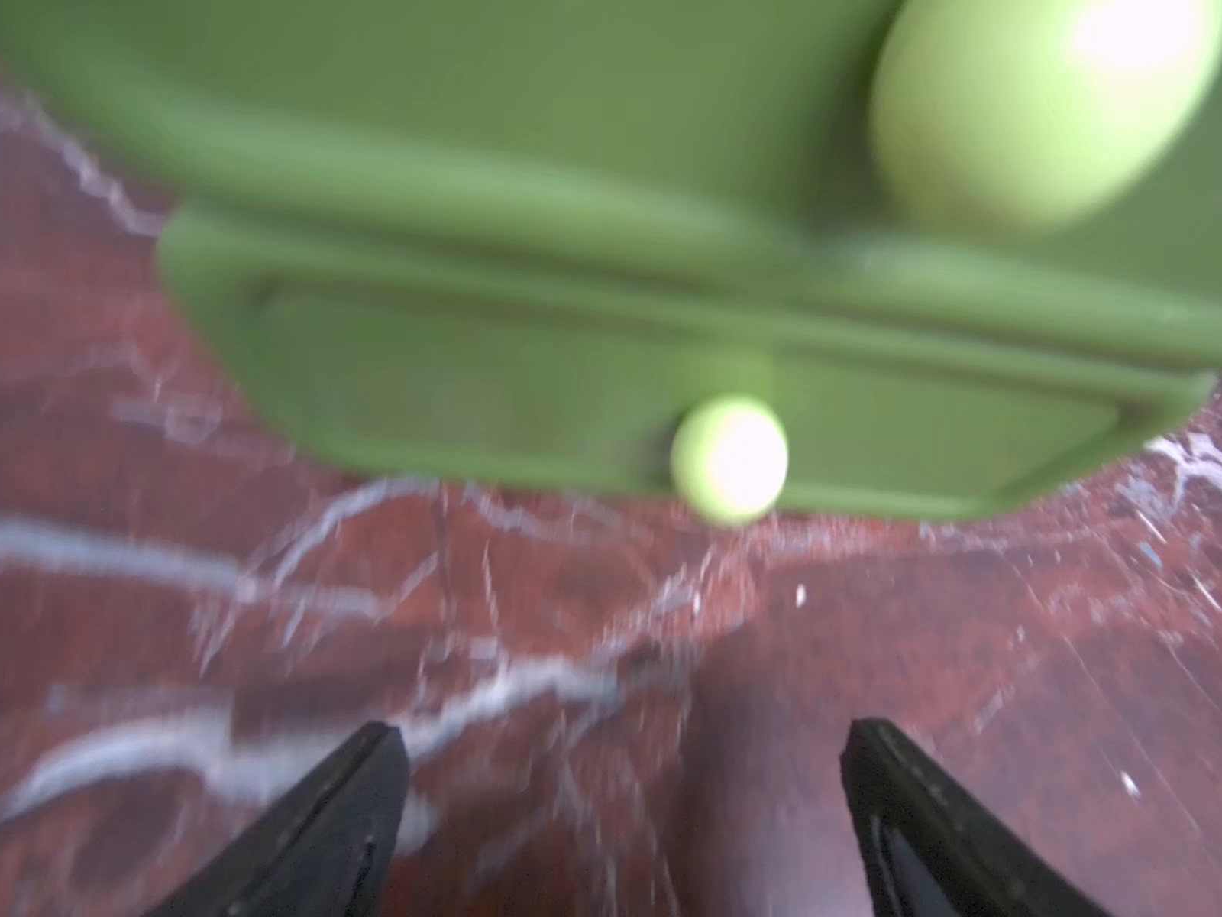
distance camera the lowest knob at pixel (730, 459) The depth is 3.7 in.
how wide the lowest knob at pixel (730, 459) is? Approximately 0.9 in.
